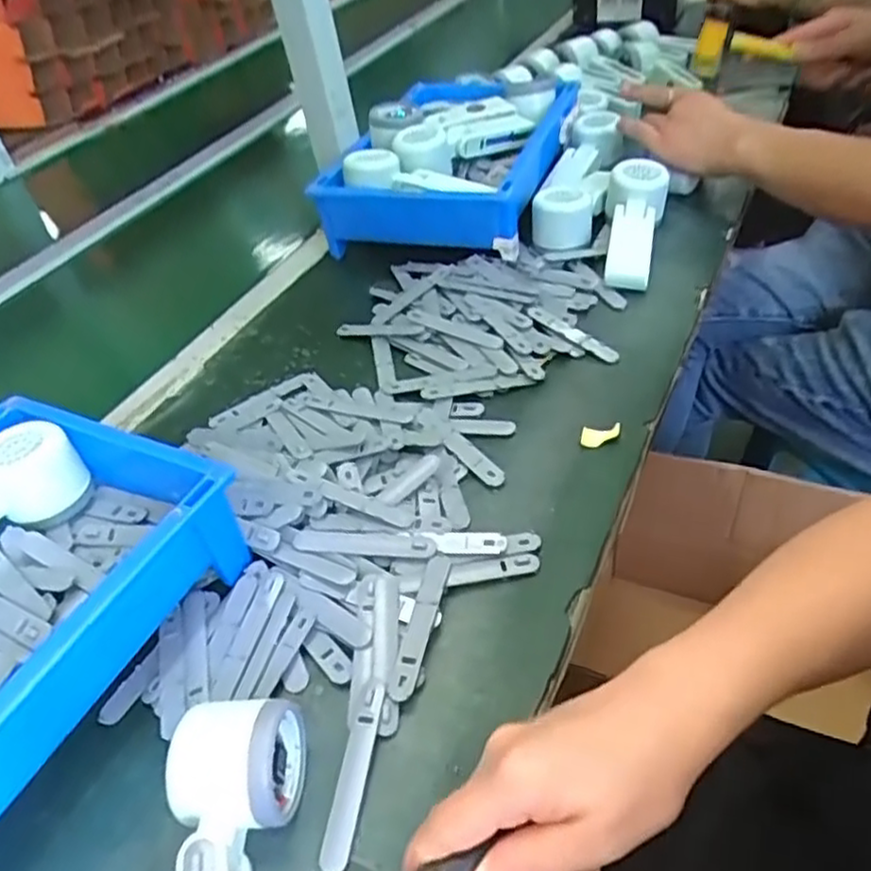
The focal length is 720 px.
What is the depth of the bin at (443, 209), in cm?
81.3
